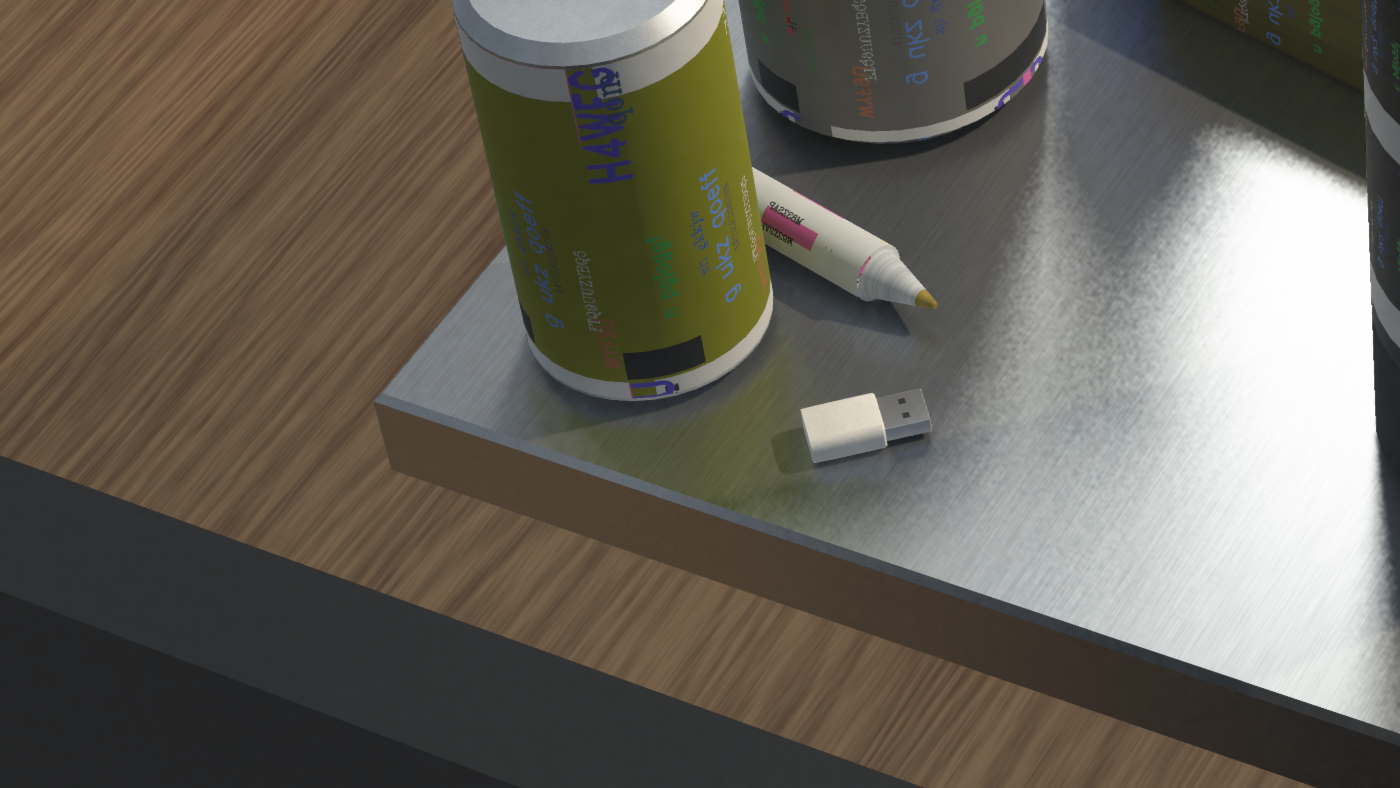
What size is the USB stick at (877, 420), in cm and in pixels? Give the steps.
Physical size ≈ 3.2 cm
Opposite edges: (806, 436), (927, 409)
Apparent size = √((927 - 806)² + (436 - 409)²) = 124 px
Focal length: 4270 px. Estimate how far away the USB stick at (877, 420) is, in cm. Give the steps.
Distance = focal length · physical size / apparent size = 4270 · 3.2 / 124 = 110.2 cm
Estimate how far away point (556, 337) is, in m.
1.10
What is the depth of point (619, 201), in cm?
105.7
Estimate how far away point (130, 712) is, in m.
0.55
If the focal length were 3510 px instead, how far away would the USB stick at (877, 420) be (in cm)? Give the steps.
Distance = focal length · physical size / apparent size = 3510 · 3.2 / 124 = 90.6 cm
